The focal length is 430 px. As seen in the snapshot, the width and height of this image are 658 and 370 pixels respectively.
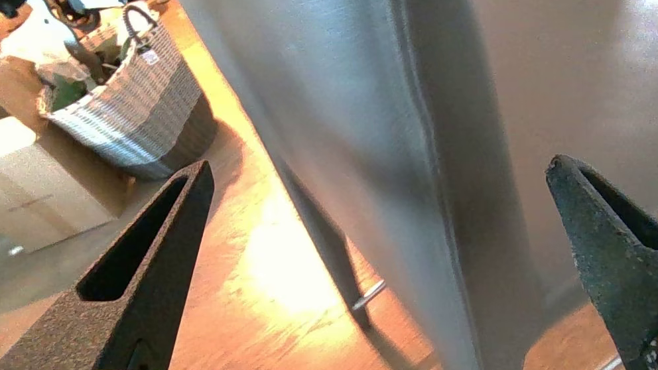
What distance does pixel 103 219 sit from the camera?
1237mm

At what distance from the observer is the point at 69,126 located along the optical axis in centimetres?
107.9

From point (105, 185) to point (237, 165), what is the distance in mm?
371

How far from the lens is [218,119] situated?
147.7cm

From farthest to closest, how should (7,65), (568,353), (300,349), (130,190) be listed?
(130,190), (7,65), (300,349), (568,353)

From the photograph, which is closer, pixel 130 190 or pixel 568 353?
pixel 568 353

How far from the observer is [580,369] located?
0.65 metres

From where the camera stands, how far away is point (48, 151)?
107.0 centimetres

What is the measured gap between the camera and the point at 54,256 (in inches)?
48.25

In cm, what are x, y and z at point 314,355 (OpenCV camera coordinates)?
(-2.7, 32.9, 82.1)

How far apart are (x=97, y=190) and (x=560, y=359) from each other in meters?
1.18

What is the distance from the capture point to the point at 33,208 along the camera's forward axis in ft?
3.83

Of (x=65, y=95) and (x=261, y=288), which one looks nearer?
(x=261, y=288)

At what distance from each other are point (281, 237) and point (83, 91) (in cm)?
70.0

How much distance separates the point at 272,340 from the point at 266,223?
0.31 metres

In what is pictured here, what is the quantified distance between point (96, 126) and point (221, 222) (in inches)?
15.23

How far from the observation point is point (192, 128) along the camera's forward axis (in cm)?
131.3

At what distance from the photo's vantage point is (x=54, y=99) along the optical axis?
112.8 cm

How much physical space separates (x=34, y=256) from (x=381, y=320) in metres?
1.04

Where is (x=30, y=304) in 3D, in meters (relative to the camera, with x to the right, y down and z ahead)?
(-0.770, 0.309, 1.128)

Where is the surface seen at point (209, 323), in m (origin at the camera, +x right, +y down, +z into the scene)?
(-0.258, 0.304, 0.940)

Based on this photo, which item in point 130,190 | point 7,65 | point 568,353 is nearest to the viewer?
point 568,353

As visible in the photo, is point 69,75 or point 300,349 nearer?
point 300,349
